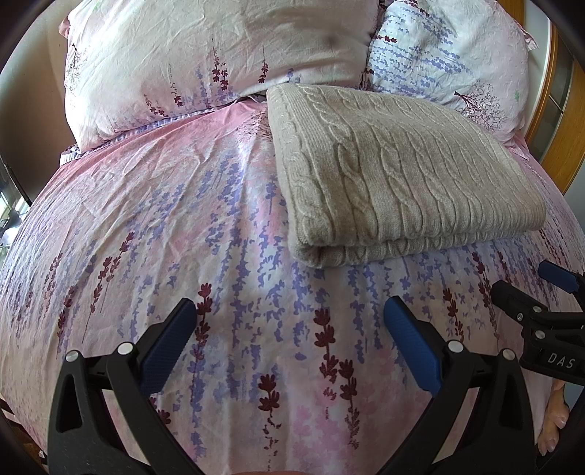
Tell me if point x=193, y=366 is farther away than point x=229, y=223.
no
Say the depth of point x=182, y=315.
93 millimetres
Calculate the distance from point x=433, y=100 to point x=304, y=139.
307 millimetres
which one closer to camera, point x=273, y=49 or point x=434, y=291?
point x=434, y=291
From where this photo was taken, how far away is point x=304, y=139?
120 millimetres
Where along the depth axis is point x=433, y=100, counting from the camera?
256 millimetres
